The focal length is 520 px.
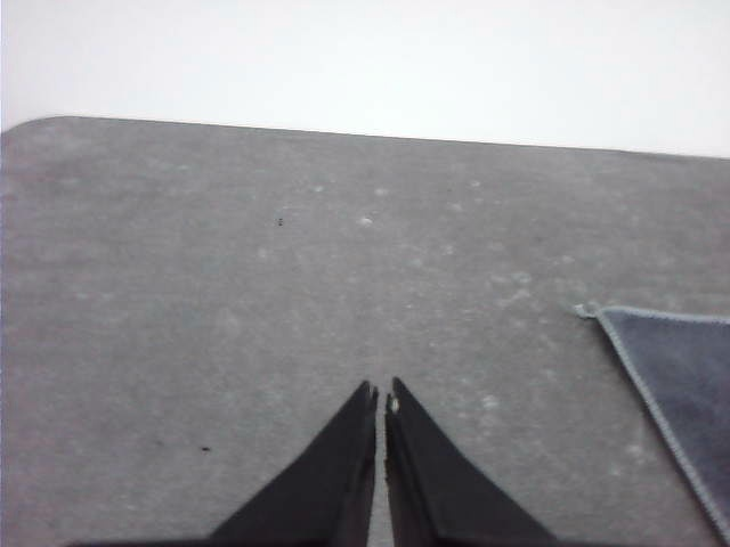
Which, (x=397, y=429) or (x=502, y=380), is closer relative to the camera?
(x=397, y=429)

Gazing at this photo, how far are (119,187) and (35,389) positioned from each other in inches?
10.81

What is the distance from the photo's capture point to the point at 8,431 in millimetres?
251

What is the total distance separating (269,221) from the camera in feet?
1.525

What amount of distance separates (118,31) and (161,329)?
472 mm

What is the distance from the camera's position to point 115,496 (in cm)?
22.7

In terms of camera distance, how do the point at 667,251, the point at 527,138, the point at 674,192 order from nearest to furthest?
the point at 667,251
the point at 674,192
the point at 527,138

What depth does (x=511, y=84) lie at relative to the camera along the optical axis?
676mm

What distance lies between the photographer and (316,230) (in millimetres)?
459

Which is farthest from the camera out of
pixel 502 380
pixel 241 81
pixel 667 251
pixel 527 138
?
pixel 527 138

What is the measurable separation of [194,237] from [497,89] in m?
0.448

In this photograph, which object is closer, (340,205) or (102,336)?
(102,336)

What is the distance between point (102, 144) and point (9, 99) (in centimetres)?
17.7

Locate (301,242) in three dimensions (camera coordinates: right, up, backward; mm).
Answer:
(-66, 26, -438)

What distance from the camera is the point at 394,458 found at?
98 mm

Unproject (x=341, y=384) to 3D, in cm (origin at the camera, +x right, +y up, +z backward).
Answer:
(-2.2, -6.4, -29.7)

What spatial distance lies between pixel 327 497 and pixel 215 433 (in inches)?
8.04

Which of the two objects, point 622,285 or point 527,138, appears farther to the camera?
point 527,138

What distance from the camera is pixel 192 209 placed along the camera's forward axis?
0.473 metres

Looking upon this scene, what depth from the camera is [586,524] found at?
234 mm

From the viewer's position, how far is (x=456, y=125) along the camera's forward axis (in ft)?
2.304

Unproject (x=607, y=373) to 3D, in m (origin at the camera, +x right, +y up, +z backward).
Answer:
(0.142, -0.063, -0.325)

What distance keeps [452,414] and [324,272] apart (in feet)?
0.528
